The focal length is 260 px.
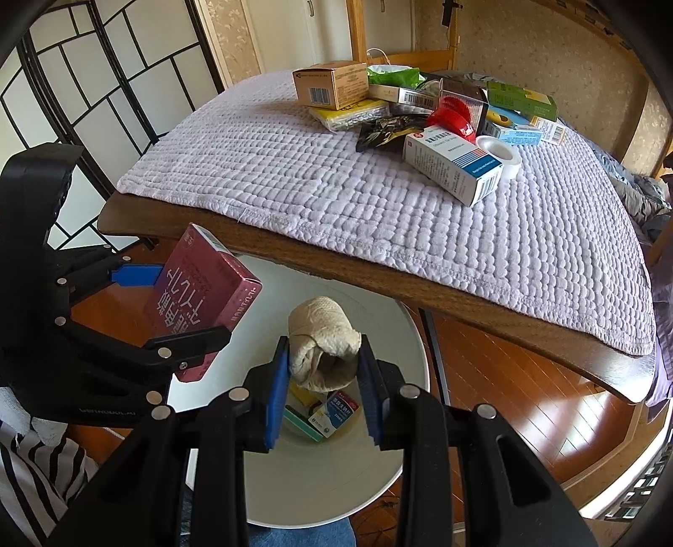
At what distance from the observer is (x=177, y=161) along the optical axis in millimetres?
253

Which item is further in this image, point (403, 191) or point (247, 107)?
point (247, 107)

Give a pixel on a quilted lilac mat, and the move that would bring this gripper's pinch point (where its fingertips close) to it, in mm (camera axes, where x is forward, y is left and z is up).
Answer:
(337,181), offset (61, -10, 115)

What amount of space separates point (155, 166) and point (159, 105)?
157.0cm

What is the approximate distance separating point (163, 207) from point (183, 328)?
0.486 feet

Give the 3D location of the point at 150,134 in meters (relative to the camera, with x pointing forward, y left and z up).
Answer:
(1.308, 1.226, 1.057)

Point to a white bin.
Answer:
(320,476)

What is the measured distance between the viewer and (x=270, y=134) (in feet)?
0.80

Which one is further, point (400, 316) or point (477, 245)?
point (400, 316)

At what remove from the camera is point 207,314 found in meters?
0.14

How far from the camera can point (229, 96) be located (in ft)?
1.17

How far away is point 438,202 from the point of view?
0.17m

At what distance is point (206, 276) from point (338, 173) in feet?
0.42

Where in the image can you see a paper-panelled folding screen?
(105, 84)

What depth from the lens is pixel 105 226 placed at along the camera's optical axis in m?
0.23

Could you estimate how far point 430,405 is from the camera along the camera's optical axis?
0.224 feet

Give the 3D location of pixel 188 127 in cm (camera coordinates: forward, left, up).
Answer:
(31.4, 21.2, 24.5)

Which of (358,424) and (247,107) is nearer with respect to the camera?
(247,107)

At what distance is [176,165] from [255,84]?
0.902 ft

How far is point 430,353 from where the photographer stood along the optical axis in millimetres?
831
